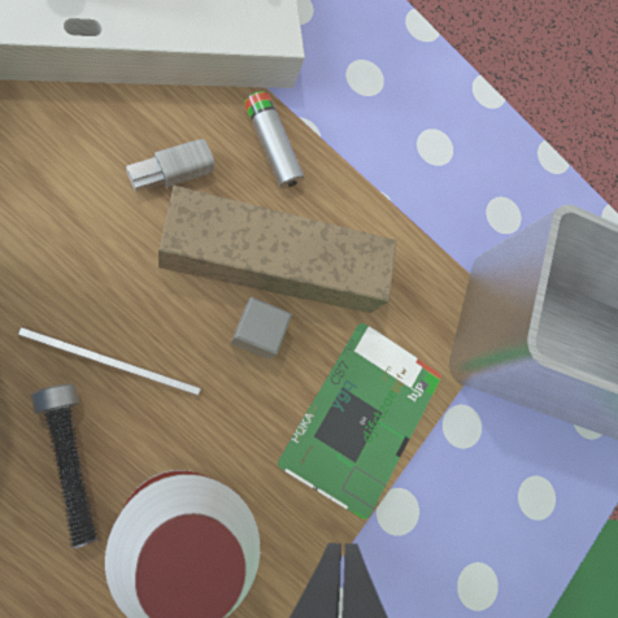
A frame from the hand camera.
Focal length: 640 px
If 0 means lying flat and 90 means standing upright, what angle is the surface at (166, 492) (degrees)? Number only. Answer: 64
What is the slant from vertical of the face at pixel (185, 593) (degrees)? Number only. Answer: 90
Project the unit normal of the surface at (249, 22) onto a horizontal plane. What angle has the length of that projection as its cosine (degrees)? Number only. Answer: 90
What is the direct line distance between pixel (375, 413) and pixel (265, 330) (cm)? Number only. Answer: 7
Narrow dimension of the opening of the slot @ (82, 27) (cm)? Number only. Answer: 1
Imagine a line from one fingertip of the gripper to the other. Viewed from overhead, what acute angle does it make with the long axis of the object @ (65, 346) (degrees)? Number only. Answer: 17
